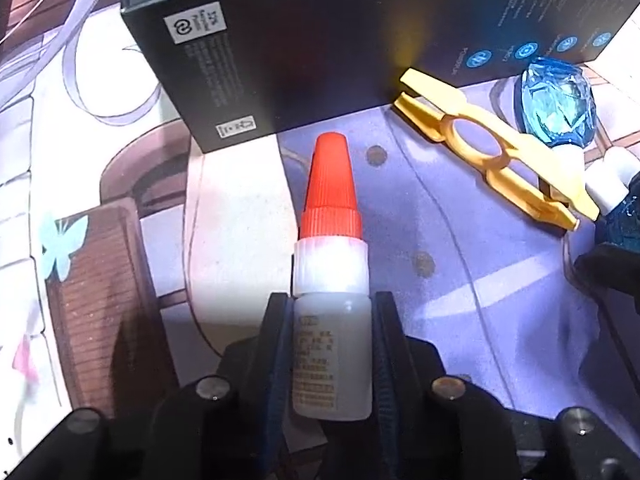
Toward the red cap at [328, 206], the red-capped white glue bottle must move in the image in this vertical direction: up.
The way the red cap at [328, 206] must go, vertically in the frame, to land at the black box at [278, 48] is up.
